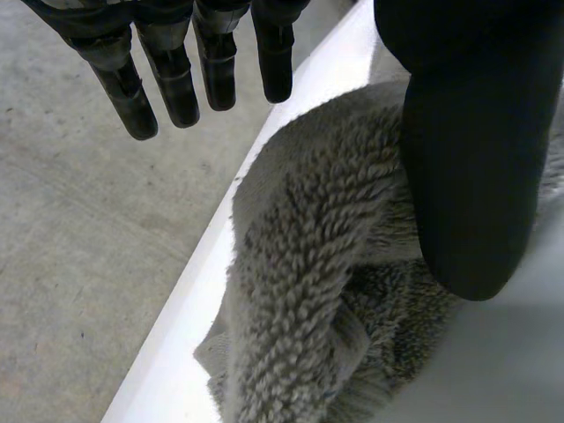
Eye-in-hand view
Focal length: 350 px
From the camera's point of view, is pixel (x=29, y=64) or pixel (x=42, y=303) farther away? Answer in a sentence.
=> My answer is pixel (x=29, y=64).
Find the distance between pixel (x=331, y=64) and the camera. Answer in a sentence.
=> Its depth is about 642 mm.
Is it more than 200 mm from the camera to pixel (x=60, y=397)? Answer yes or no.
=> Yes.
How far away does pixel (x=9, y=308) sit from the point where this was shot? Tell me briefly.
=> Looks like 554 mm.
What depth would a depth sensor at the camera report for pixel (x=192, y=265)? Answer in a sentence.
=> Its depth is about 667 mm.
Report the point-to-point distance between pixel (x=206, y=253) and pixel (x=29, y=64). Answer in a sentence.
=> It's about 513 mm.
